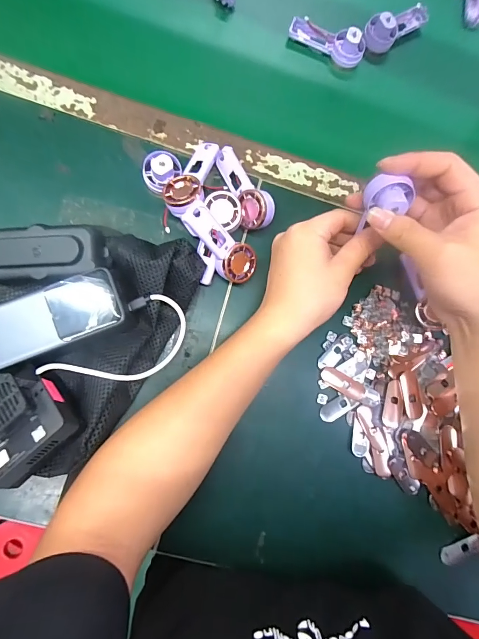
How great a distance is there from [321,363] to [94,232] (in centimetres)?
26.6

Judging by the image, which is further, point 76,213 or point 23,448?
point 76,213

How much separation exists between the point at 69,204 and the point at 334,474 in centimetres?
40.0

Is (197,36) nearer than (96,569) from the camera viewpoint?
No

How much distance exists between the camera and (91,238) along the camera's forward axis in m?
0.322

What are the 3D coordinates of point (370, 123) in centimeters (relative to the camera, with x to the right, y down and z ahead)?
(17.0, -25.4, 45.4)

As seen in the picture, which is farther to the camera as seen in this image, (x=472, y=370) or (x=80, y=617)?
(x=472, y=370)

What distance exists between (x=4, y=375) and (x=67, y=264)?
108 millimetres

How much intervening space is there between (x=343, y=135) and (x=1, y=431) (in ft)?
1.651

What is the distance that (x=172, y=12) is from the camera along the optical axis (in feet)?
1.395

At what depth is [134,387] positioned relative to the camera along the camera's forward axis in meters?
0.348

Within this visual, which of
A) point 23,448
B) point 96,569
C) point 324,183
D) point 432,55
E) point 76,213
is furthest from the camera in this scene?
point 432,55

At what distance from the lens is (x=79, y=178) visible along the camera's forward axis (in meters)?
0.372

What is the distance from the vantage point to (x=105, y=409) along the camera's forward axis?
0.321 metres

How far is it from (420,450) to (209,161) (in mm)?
379

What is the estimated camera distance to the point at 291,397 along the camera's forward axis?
1.250 ft

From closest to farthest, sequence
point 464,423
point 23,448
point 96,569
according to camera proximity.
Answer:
point 96,569 → point 23,448 → point 464,423

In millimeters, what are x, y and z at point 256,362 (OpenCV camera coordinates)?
(15, 37, 303)

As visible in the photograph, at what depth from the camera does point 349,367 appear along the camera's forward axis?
38.5 centimetres

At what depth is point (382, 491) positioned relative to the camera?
1.227 ft

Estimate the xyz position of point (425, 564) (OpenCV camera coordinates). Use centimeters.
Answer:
(19.5, 25.7, 36.7)

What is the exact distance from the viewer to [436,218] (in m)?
0.305

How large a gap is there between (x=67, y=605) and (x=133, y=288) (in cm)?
23.4
